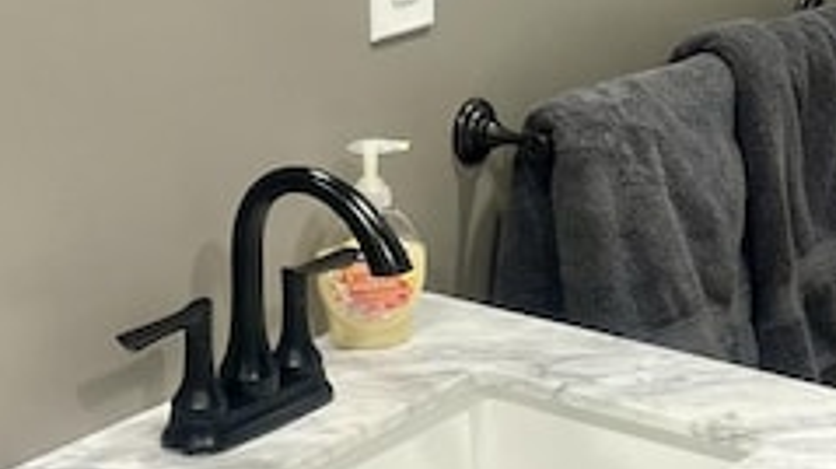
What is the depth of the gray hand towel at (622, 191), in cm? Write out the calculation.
Opposite edges: (697, 55), (695, 355)
Actual size: about 26.9 cm
Size in the image = sqrt((697 - 695)^2 + (355 - 55)^2) = 300 px
Focal length: about 2210 px
Distance from the camera = focal length * actual size / size in the image = 2210 * 26.9 / 300 = 198.2 cm
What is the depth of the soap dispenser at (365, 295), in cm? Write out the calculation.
Opposite edges: (371, 137), (371, 351)
Actual size: about 17.0 cm
Size in the image = 351 - 137 = 214 px
Distance from the camera = focal length * actual size / size in the image = 2210 * 17.0 / 214 = 175.6 cm
